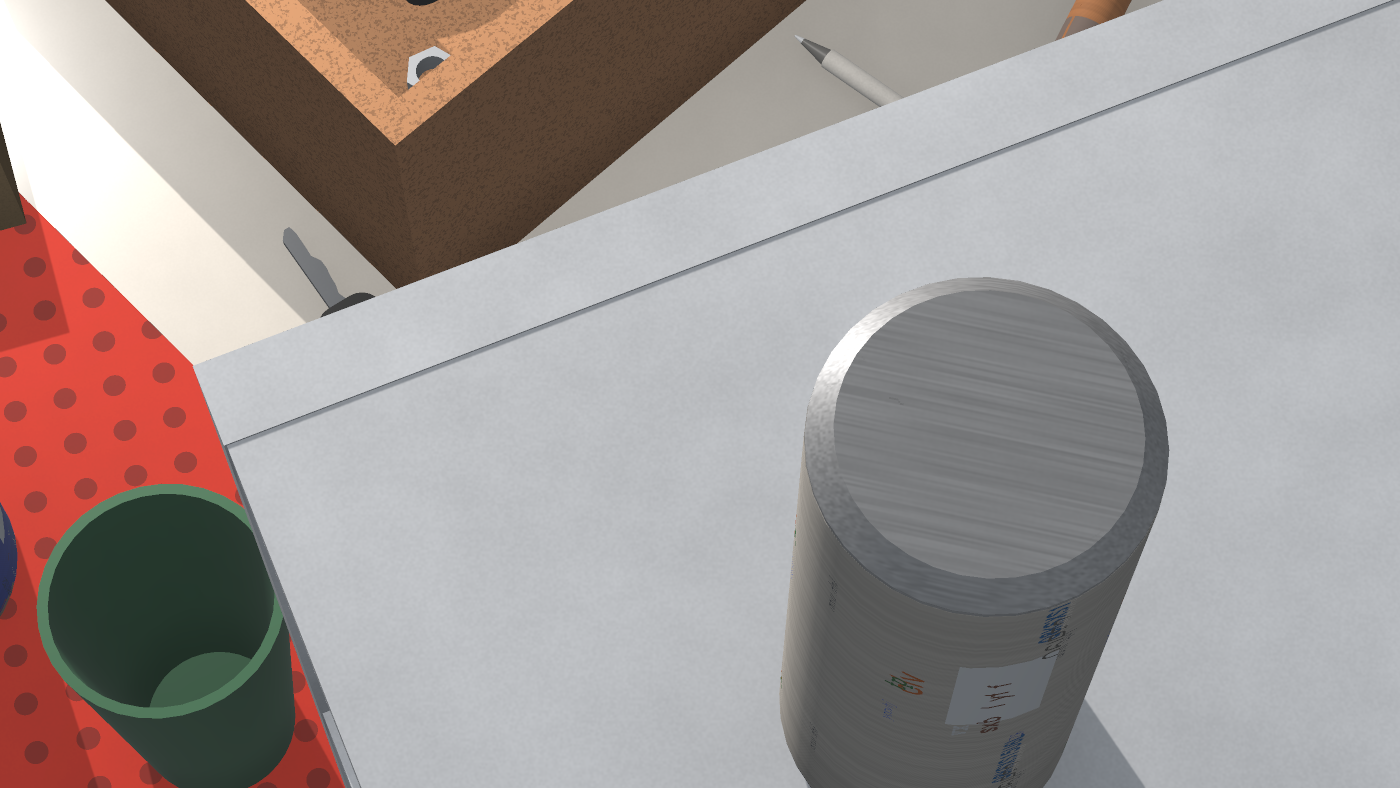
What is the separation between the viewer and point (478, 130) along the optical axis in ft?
3.03

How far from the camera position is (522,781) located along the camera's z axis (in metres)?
0.57

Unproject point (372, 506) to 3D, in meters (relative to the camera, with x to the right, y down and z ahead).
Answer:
(-0.062, 0.021, 0.587)

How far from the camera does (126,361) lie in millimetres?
993

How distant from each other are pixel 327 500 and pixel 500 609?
0.04 m

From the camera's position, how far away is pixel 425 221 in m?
0.94

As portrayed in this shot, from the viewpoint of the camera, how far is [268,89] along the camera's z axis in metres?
0.96

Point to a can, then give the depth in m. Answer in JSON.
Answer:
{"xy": [963, 536], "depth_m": 0.443}

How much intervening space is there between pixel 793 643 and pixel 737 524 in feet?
0.23

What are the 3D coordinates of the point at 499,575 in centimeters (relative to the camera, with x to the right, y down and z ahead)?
(-3.7, 3.4, 58.2)

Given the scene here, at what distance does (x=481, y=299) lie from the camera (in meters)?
0.60

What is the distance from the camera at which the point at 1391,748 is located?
0.57 m

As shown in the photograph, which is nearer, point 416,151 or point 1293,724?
point 1293,724

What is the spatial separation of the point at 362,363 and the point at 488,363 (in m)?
0.02

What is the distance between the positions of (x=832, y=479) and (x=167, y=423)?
56.9 centimetres

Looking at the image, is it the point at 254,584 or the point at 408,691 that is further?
the point at 254,584

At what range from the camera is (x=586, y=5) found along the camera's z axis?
3.007 feet

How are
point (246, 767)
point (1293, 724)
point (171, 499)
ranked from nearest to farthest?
point (1293, 724), point (171, 499), point (246, 767)
